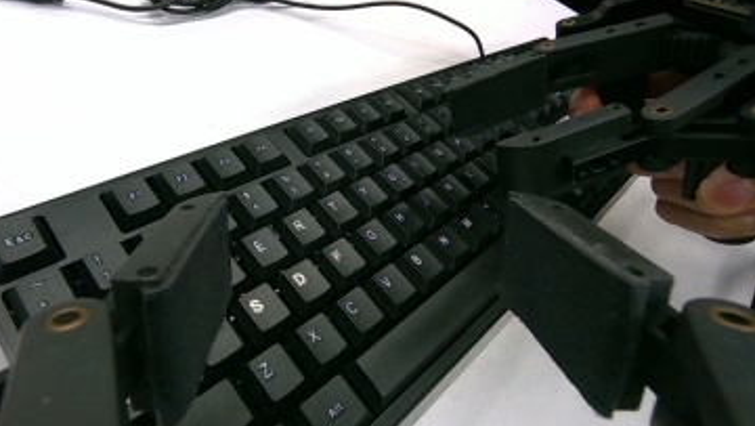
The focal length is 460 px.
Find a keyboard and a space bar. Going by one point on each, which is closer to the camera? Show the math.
Keyboard: at (357, 185), depth ≈ 19.9 cm
Space bar: at (393, 364), depth ≈ 15.2 cm
Comparison: 15.2 < 19.9
Answer: space bar
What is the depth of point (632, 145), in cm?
14.2
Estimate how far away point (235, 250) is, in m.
0.164
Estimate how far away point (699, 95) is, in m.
0.134
